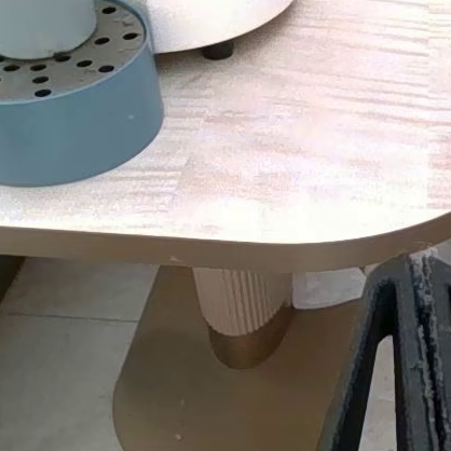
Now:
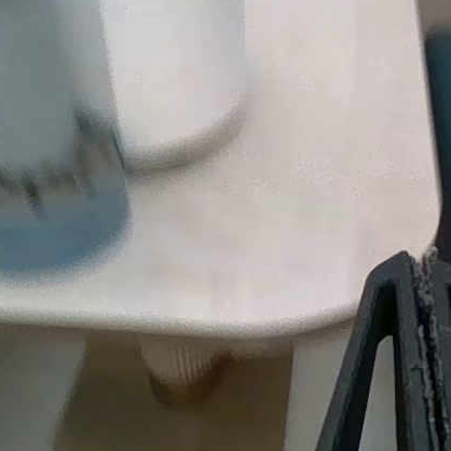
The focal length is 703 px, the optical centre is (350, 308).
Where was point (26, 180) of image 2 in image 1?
[37, 74]
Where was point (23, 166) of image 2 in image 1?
[35, 58]
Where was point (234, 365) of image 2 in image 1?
[299, 321]
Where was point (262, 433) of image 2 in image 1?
[329, 392]
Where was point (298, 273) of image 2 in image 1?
[366, 176]
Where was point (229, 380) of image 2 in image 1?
[293, 336]
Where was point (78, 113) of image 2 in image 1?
out of view
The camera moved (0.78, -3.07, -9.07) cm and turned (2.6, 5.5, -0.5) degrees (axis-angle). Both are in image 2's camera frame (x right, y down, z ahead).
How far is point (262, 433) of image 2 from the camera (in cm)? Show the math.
In image 1: (329, 392)
Lens distortion: small
Without the rotation = (329, 392) rotated by (-2.6, -5.5, 0.5) degrees = (260, 425)
Disparity in y = 425 - 433 = -8 px, too small to triangulate
Estimated depth ≈ 124.7 cm
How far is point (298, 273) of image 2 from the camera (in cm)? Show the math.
In image 1: (366, 176)
Lens distortion: small
Without the rotation = (366, 176) rotated by (-2.6, -5.5, 0.5) degrees = (300, 208)
Disparity in y = 208 - 273 = -65 px
Pixels from centre = 208 - 308 = -100 px
Depth = (focal length * move down - pixels from centre * move ahead) / disparity = (703 * (-3.07) - (-100) * (-9.07)) / (-65) = (-2158.21 - 907) / (-65) = -3065.21 / (-65) = 47.2 cm
